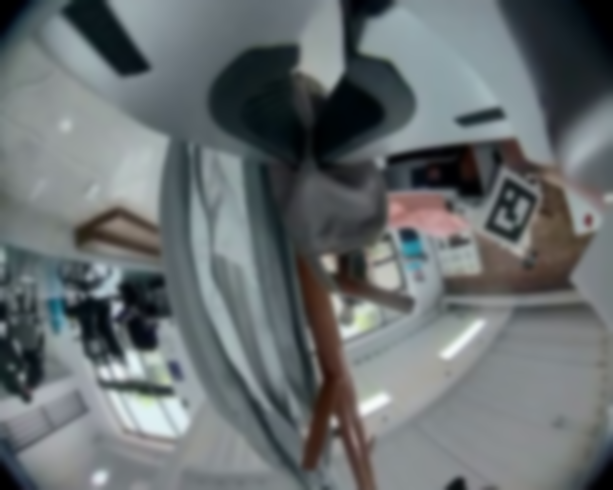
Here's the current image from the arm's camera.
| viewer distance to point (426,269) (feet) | 11.5 |
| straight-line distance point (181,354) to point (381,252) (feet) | 16.6 |
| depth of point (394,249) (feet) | 12.8 |
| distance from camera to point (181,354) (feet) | 7.7 |
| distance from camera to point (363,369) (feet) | 8.3 |
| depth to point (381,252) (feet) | 12.7 |
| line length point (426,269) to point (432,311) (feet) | 3.6 |
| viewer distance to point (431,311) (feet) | 10.8 |
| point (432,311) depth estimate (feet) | 10.8 |
